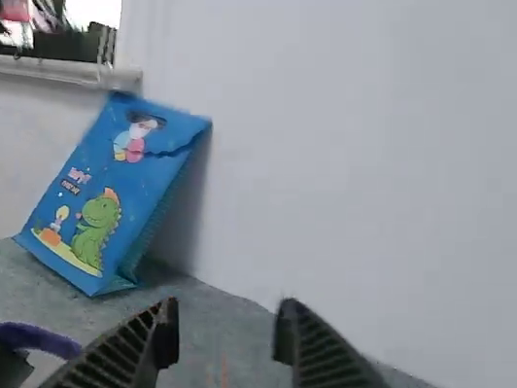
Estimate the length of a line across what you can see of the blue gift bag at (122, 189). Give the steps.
Physical size ≈ 27.4 cm
Endpoints: (64, 276), (177, 110)
Size in pixels = √((177 − 64)² + (276 − 110)²) = 201 px
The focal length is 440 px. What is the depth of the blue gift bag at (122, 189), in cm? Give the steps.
Depth = focal length × physical size ÷ size in pixels = 440 × 27.4 ÷ 201 = 60.0 cm
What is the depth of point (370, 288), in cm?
47.9
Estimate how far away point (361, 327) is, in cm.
48.9
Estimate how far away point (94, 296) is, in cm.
52.7
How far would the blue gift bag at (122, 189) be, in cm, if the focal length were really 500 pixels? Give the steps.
Depth = focal length × physical size ÷ size in pixels = 500 × 27.4 ÷ 201 = 68.2 cm
